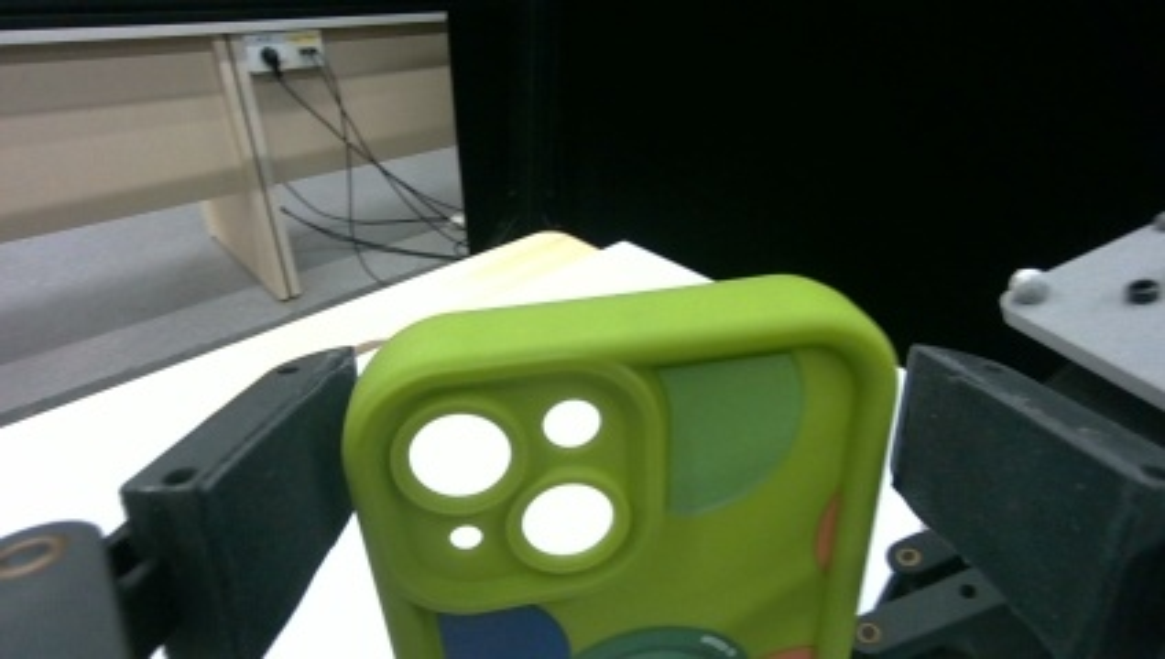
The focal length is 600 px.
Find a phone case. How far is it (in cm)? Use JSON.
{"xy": [619, 481], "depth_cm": 8.1}
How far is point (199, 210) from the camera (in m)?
2.147
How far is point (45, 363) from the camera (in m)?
1.417
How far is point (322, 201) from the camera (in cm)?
216.7
